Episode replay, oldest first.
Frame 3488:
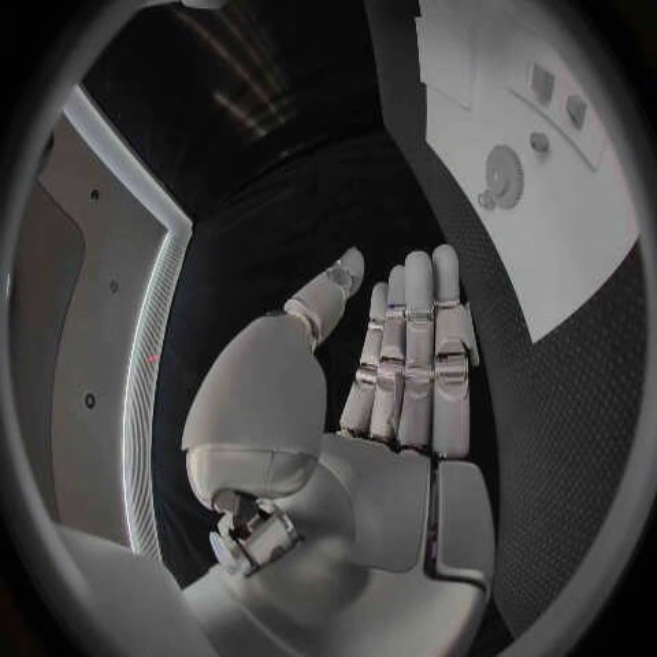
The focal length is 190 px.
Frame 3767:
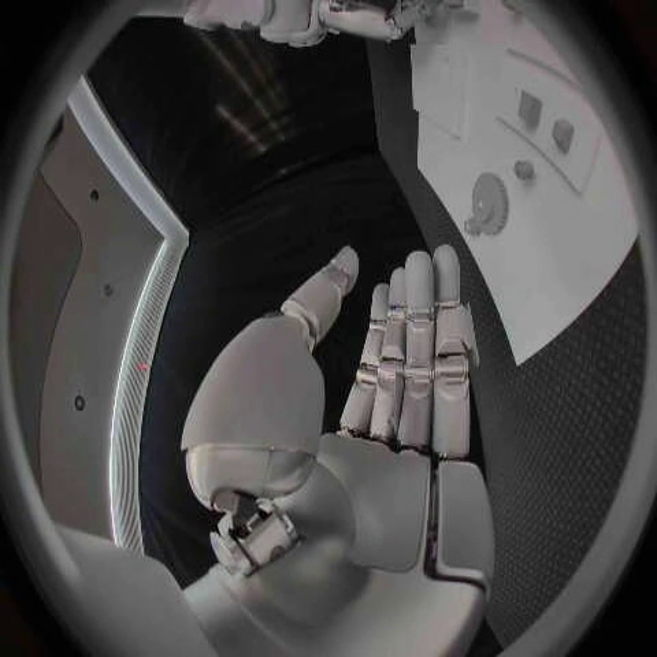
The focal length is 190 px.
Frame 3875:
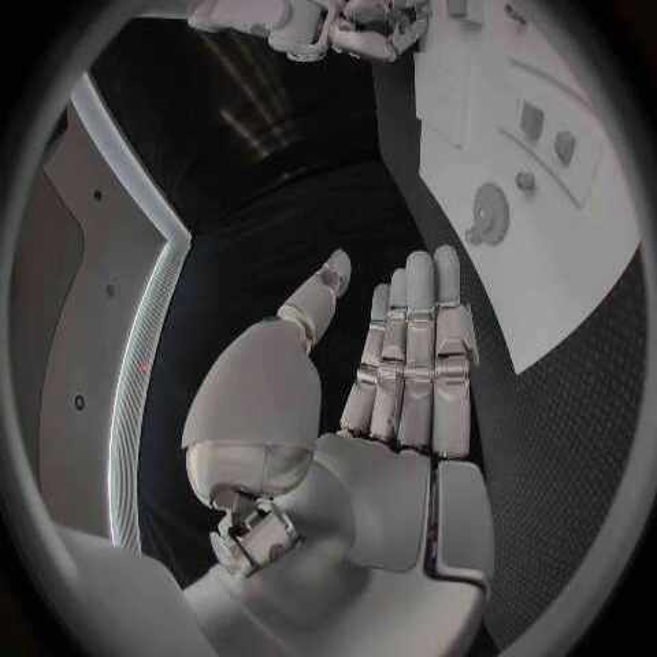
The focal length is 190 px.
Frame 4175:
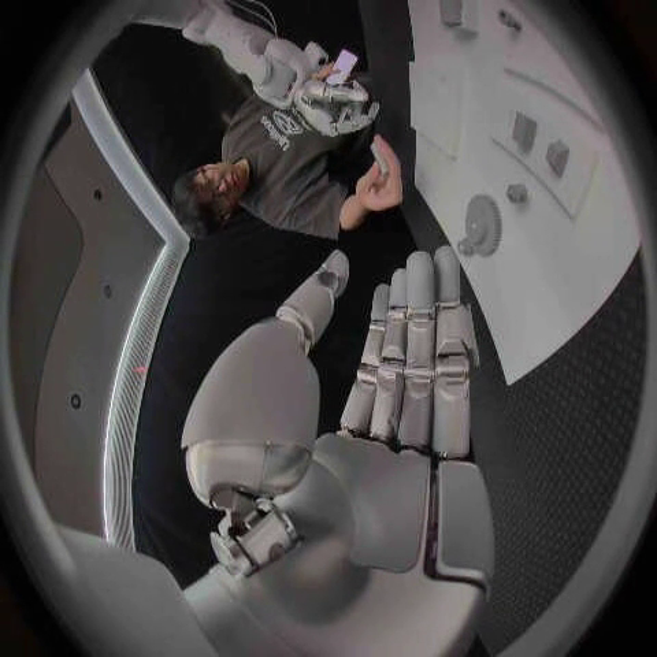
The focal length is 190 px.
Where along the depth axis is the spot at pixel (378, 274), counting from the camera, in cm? 59.1 centimetres
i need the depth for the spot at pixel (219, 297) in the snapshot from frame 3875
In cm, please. 83.6 centimetres
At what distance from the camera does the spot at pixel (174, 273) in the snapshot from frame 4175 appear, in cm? 117.6 centimetres
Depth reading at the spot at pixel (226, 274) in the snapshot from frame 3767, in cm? 84.8 centimetres
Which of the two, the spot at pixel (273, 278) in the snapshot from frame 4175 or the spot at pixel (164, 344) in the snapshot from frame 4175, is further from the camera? the spot at pixel (164, 344) in the snapshot from frame 4175
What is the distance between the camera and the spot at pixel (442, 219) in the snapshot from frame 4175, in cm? 23.3 centimetres
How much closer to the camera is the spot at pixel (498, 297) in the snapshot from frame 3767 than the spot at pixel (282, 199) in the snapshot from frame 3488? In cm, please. 62.7 centimetres
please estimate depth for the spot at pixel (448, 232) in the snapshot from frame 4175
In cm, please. 22.8 centimetres
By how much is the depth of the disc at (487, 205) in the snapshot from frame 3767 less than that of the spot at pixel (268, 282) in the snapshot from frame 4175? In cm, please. 60.4 centimetres
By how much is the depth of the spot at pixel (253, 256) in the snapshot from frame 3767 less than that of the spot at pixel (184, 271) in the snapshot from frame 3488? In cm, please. 30.3 centimetres
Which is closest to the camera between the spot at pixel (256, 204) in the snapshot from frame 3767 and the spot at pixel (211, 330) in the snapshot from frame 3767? the spot at pixel (211, 330) in the snapshot from frame 3767
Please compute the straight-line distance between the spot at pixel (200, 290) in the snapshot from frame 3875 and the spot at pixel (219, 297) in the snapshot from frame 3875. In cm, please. 24.1 centimetres
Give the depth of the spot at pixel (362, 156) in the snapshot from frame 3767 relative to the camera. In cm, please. 75.2 centimetres
